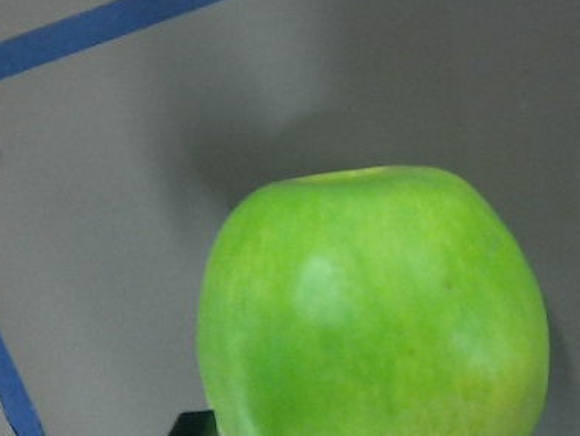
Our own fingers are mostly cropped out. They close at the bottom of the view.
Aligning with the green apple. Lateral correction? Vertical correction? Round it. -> 1 cm left; 3 cm up
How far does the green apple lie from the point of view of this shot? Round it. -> ~13 cm
